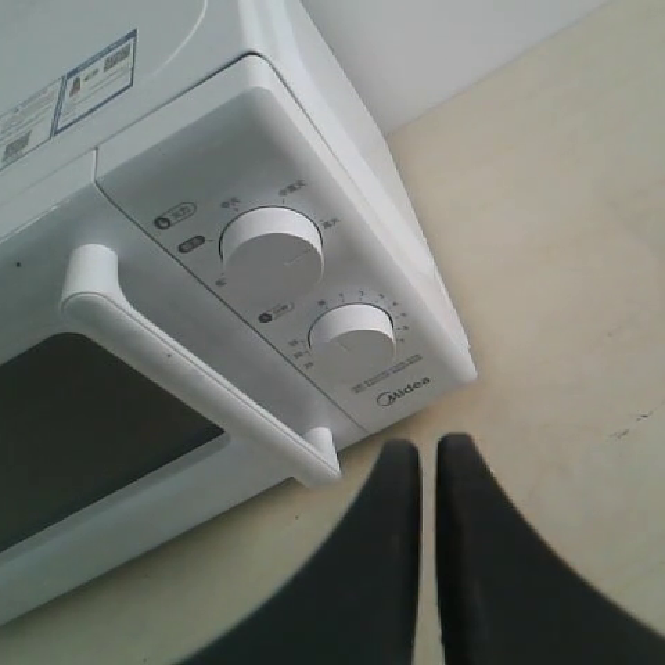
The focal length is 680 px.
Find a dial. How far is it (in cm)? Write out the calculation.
Location: (273, 247)
Edge pixels: (223, 264), (321, 245)
Span in the image = √((321 − 223)² + (264 − 245)²) = 100 px
Actual span ≈ 4.3 cm
Depth = focal length × actual span / span in the image = 680 × 4.3 / 100 = 29.2 cm
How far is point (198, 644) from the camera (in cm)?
43.5
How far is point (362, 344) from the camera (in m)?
0.354
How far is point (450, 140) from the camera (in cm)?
63.4
